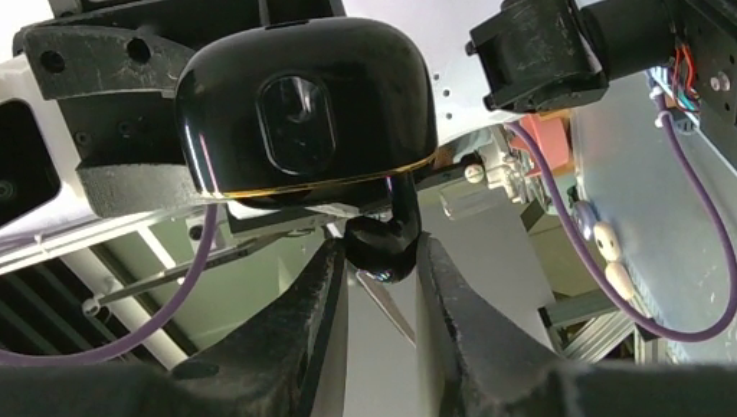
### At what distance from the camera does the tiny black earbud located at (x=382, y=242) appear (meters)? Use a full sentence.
The range from the camera to the tiny black earbud located at (x=382, y=242) is 0.137 meters.

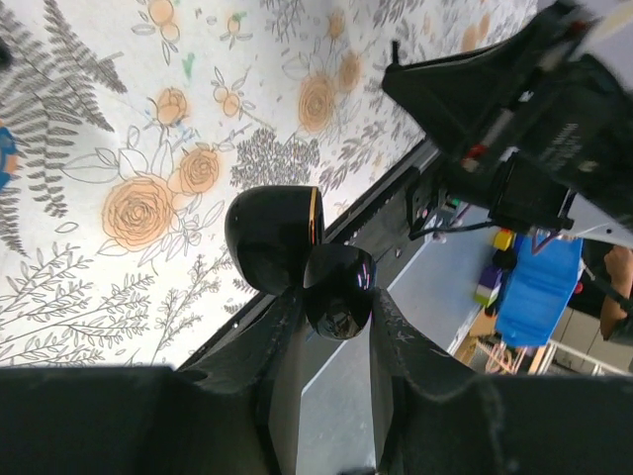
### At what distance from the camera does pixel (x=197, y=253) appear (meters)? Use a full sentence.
The range from the camera to pixel (x=197, y=253) is 0.270 meters.

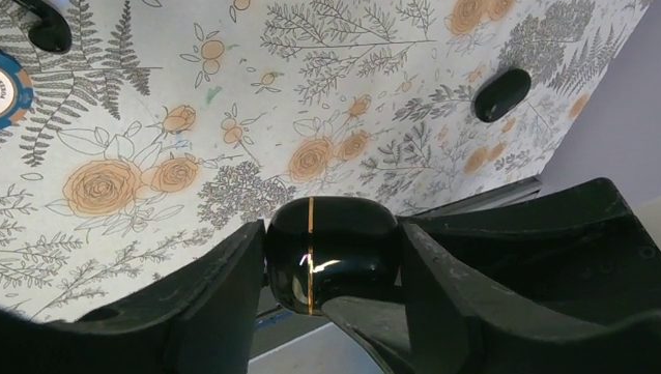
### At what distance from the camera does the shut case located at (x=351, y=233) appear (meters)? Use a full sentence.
The range from the camera to the shut case located at (x=351, y=233) is 0.137 meters.

